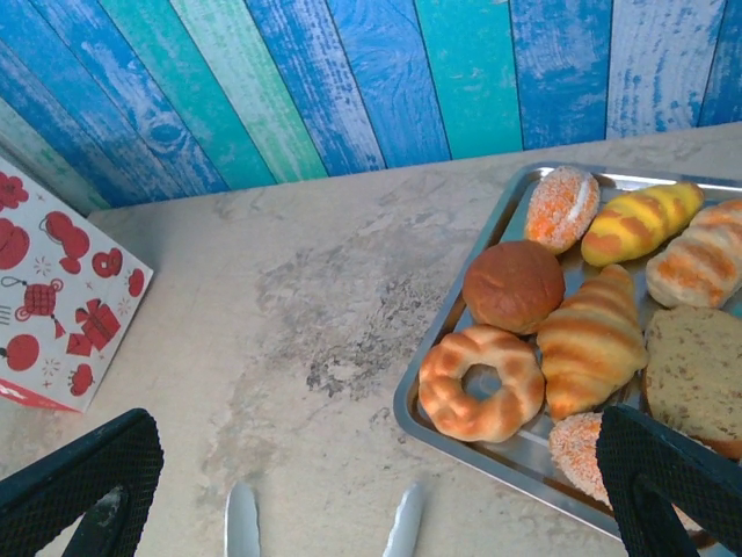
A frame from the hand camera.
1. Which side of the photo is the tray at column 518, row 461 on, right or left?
right
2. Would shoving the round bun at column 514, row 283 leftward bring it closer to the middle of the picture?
yes
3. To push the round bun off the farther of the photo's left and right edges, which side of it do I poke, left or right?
right
